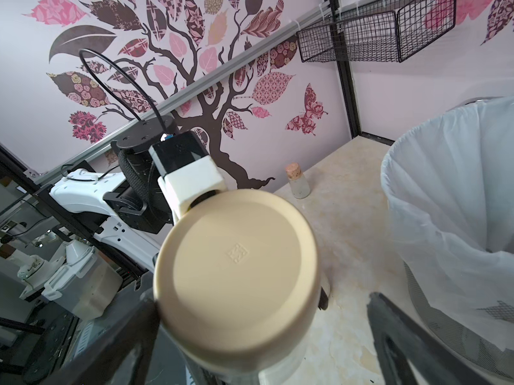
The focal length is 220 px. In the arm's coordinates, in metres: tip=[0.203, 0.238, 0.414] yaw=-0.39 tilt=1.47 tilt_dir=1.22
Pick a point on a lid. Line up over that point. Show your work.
Lid: at (237, 284)
Spot straight below the gripper: (264, 308)
Offset right in the image: about -0.008 m
Offset up in the image: about 0.004 m
Image right, in the arm's axes = (cos(yaw), sin(yaw)) = (cos(-0.39), sin(-0.39)) = (0.925, -0.380)
Image up, in the arm's axes = (-sin(yaw), cos(yaw)) = (0.380, 0.925)
Move = offset right * image right + offset up * image up = -0.008 * (0.925, -0.380) + 0.004 * (0.380, 0.925) = (-0.006, 0.007) m
New position = tip + move = (0.203, 0.238) + (-0.006, 0.007) = (0.197, 0.245) m
Distance to move = sqrt((-0.006)^2 + 0.007^2) = 0.009 m
Lined up before the move (within 0.02 m)? 0.009 < 0.02, so yes
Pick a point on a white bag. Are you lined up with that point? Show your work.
White bag: at (481, 171)
Spot straight below the gripper: (264, 308)
Offset right in the image: about 0.287 m
Offset up in the image: about 0.241 m
Image right, in the arm's axes = (cos(yaw), sin(yaw)) = (cos(-0.39), sin(-0.39)) = (0.925, -0.380)
Image up, in the arm's axes = (-sin(yaw), cos(yaw)) = (0.380, 0.925)
Move = offset right * image right + offset up * image up = 0.287 * (0.925, -0.380) + 0.241 * (0.380, 0.925) = (0.357, 0.114) m
New position = tip + move = (0.203, 0.238) + (0.357, 0.114) = (0.560, 0.352) m
Distance to move = sqrt(0.357^2 + 0.114^2) = 0.375 m
Lined up (within 0.02 m)? 0.375 >= 0.02, so no
